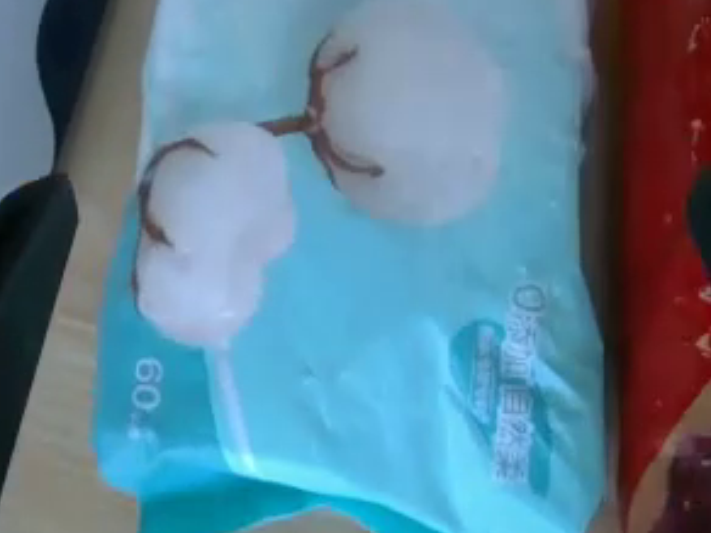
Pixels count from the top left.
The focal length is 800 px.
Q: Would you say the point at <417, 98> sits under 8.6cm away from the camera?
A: No.
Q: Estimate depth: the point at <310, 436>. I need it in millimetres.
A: 167
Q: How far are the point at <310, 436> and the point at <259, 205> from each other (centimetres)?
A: 5.0
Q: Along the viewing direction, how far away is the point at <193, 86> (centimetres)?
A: 18.1
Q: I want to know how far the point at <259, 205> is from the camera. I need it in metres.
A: 0.172
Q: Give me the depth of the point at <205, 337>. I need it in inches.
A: 6.7
